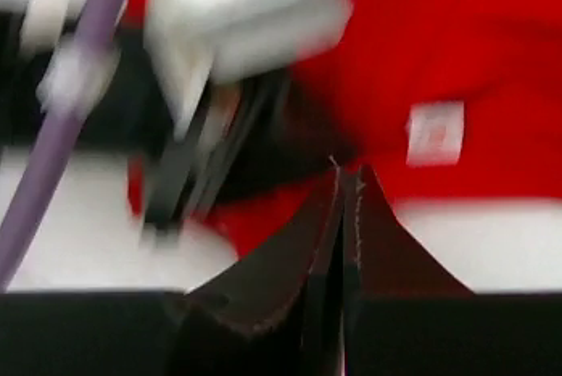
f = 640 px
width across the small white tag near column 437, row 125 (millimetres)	25
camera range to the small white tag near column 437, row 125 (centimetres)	30.0
